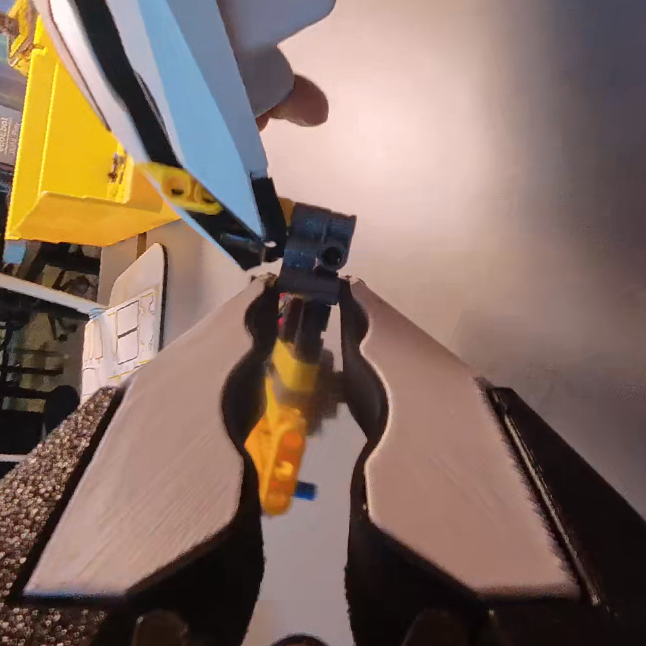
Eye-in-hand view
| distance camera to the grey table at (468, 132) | 19.4 centimetres |
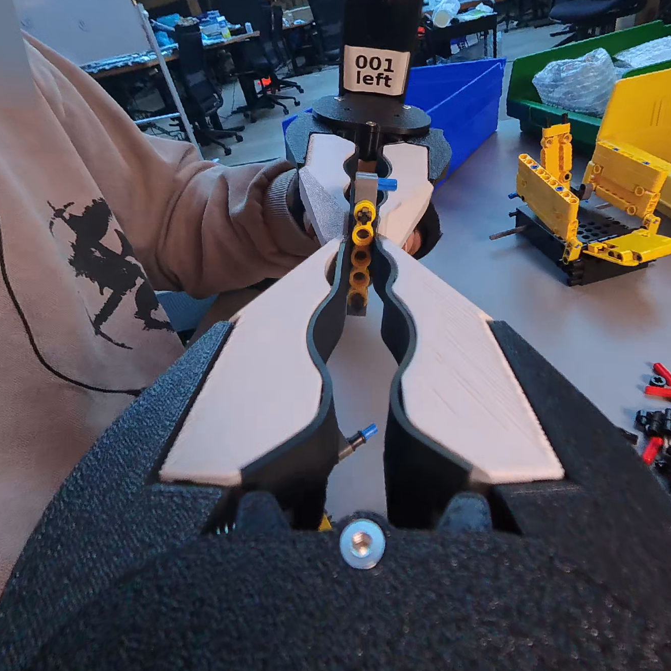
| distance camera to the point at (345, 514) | 22.6 centimetres |
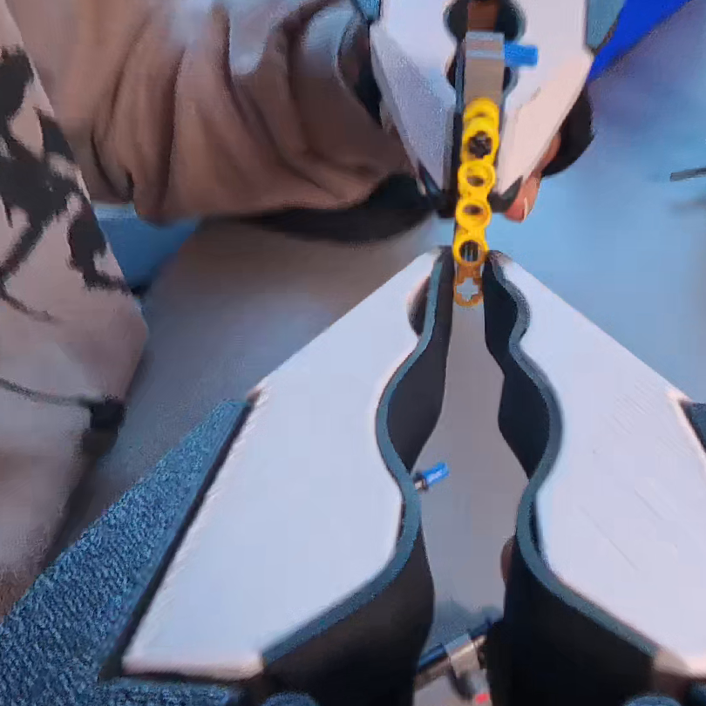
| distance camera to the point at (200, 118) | 38.3 centimetres |
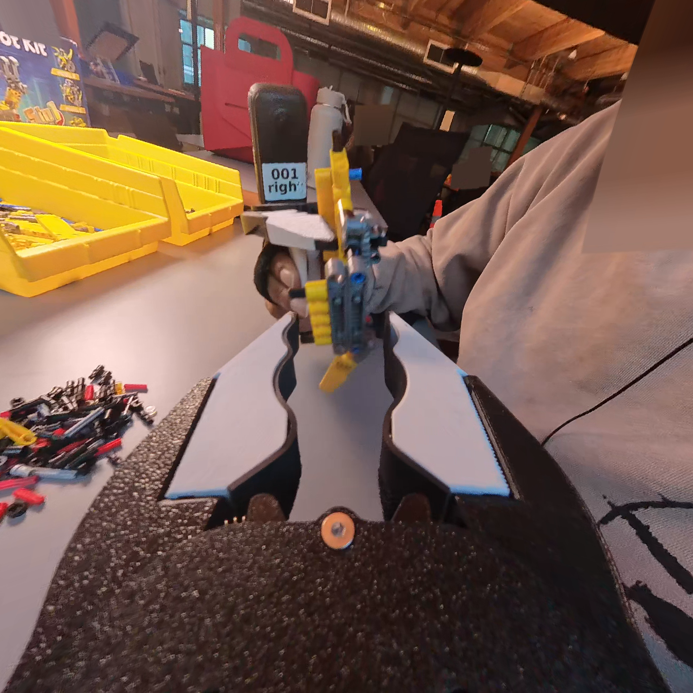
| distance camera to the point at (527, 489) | 6.3 centimetres |
